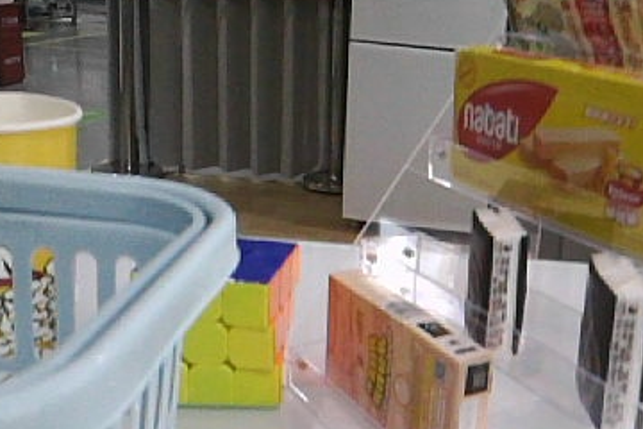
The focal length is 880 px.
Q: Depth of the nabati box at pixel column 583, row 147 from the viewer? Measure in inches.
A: approx. 20 in
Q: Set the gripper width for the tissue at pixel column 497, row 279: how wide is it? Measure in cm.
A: approx. 4 cm
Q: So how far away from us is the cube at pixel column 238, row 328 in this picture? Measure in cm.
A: approx. 56 cm
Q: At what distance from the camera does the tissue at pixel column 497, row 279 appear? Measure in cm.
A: approx. 50 cm
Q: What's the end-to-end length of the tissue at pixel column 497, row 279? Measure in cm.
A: approx. 8 cm
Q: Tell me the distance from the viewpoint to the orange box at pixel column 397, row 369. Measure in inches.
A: approx. 21 in
